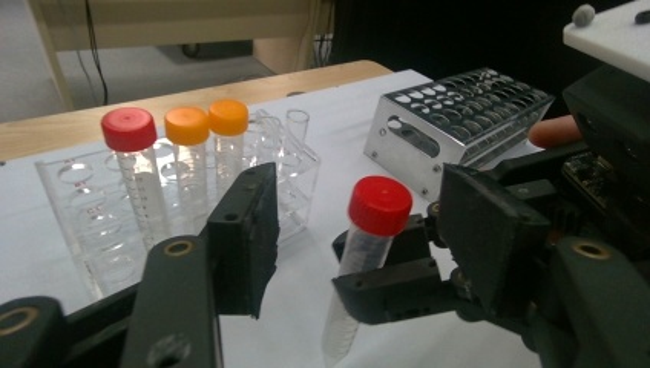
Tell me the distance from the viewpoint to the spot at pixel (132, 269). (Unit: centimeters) 19.1 cm
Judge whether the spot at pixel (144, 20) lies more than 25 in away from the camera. yes
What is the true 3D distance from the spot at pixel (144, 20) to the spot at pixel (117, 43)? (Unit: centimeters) 14.1 cm
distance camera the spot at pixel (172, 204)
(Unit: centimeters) 18.9 cm
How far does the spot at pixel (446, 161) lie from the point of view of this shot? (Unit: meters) 0.311 m
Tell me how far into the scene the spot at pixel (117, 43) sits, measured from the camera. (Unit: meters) 1.295 m
